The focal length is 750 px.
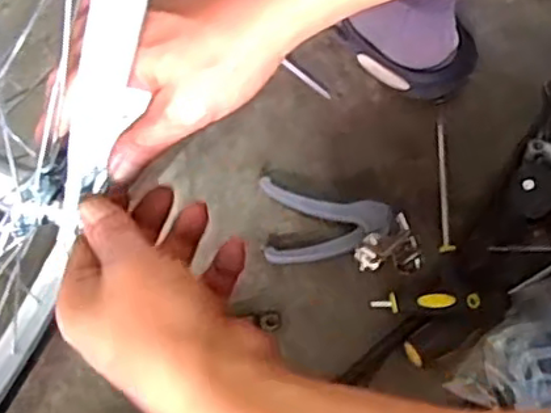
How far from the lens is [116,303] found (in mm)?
336

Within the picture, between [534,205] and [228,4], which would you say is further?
[534,205]

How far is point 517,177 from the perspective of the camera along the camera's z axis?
0.68 metres

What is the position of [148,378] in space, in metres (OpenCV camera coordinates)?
(-0.052, 0.071, 0.320)

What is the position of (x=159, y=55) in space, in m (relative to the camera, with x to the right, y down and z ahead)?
(-0.056, -0.073, 0.359)

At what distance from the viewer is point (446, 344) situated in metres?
0.64

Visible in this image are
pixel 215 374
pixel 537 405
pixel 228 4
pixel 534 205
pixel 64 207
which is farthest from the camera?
pixel 534 205

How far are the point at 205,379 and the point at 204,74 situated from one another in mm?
141

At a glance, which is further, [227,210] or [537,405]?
[227,210]

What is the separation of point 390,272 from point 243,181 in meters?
0.16

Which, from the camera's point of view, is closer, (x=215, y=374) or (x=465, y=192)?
(x=215, y=374)

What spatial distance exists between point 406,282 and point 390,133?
5.79 inches

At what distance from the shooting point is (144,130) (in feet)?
1.26

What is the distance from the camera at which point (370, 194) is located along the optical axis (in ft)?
2.29

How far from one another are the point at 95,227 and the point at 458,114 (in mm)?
447

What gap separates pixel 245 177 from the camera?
2.279ft

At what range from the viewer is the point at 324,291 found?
680mm

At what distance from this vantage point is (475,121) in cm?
72.4

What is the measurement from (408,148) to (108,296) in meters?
0.43

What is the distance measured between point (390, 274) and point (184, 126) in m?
0.35

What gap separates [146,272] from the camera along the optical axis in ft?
1.13

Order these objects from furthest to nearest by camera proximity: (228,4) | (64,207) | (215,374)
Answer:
(64,207) → (228,4) → (215,374)

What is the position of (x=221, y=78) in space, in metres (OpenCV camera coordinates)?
(-0.026, -0.062, 0.361)
